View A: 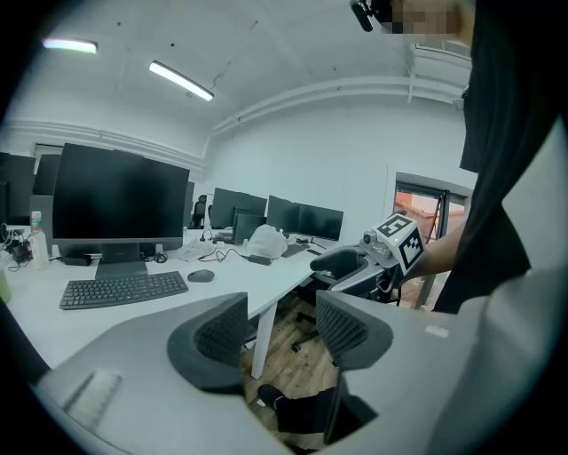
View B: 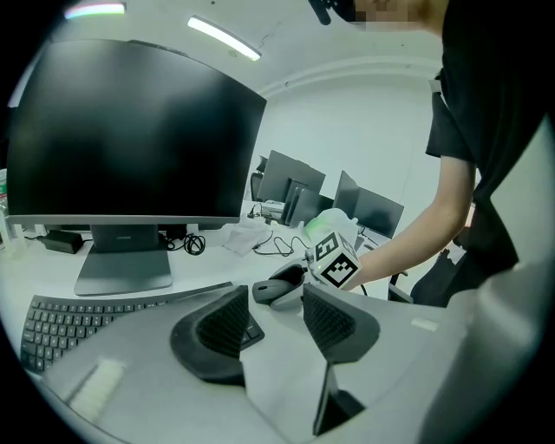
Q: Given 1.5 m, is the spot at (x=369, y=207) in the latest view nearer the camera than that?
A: yes
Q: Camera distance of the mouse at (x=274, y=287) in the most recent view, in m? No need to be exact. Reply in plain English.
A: The distance between the lens and the mouse at (x=274, y=287) in the most recent view is 0.3 m.
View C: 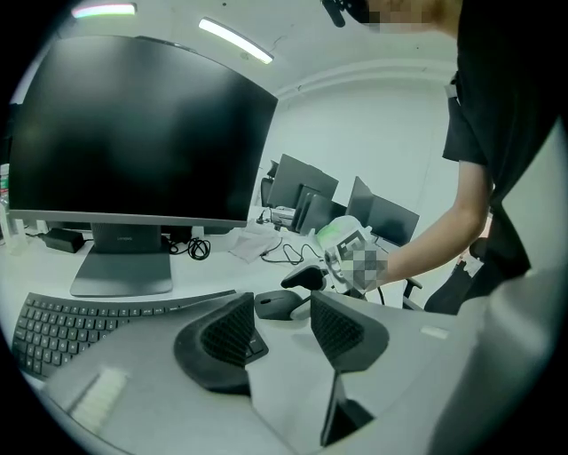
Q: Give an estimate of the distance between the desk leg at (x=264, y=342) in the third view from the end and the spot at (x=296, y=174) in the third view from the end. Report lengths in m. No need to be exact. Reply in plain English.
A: The distance of the desk leg at (x=264, y=342) in the third view from the end from the spot at (x=296, y=174) in the third view from the end is about 2.0 m.
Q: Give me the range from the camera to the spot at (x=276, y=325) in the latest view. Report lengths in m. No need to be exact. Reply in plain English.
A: The camera is separated from the spot at (x=276, y=325) in the latest view by 0.2 m.
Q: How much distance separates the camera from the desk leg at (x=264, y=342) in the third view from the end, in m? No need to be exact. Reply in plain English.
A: Seen from the camera, the desk leg at (x=264, y=342) in the third view from the end lies at a depth of 0.5 m.
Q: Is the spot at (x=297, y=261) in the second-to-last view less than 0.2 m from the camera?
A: no
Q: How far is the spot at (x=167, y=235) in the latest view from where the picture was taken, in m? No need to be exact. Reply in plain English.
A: The camera sees the spot at (x=167, y=235) in the latest view at a depth of 0.3 m.
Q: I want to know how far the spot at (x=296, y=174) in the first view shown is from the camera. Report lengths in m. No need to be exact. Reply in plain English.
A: Looking through the camera, the spot at (x=296, y=174) in the first view shown is about 1.9 m away.
